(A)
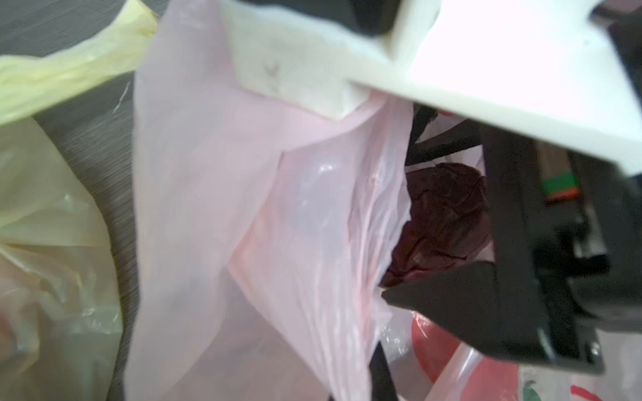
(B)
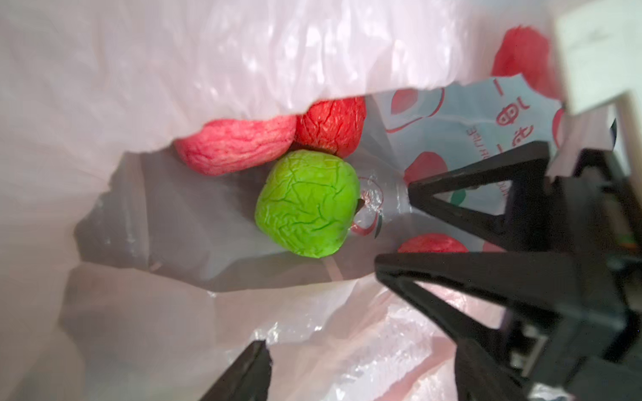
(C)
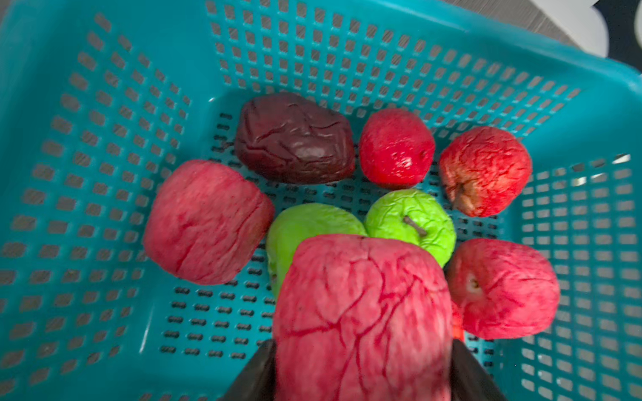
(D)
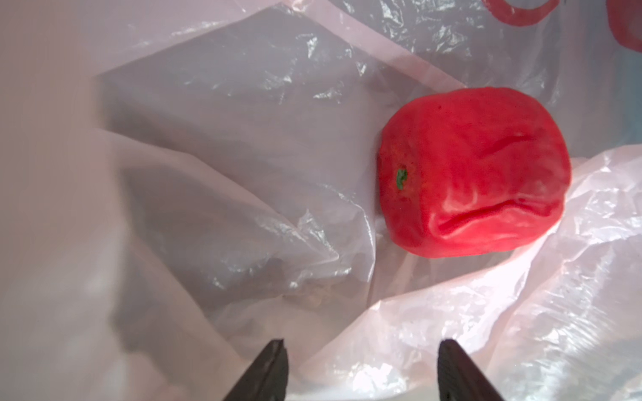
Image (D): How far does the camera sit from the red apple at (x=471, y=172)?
The depth is 8.1 cm.

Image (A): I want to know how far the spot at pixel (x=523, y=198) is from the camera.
Roughly 6.0 cm from the viewpoint.

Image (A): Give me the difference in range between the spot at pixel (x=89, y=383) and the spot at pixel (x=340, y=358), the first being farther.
The spot at pixel (x=89, y=383) sits 8.9 cm further back.

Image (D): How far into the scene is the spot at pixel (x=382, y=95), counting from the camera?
It's 13.0 cm away.

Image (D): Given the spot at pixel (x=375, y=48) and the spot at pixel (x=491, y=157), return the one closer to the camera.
The spot at pixel (x=491, y=157) is closest.

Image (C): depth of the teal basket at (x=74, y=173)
The camera is 15.3 cm from the teal basket at (x=74, y=173).

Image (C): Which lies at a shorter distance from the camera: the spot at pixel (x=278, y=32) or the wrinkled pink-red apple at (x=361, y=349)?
The wrinkled pink-red apple at (x=361, y=349) is closest.

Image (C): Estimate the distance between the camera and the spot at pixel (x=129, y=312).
Looks like 20.3 cm.

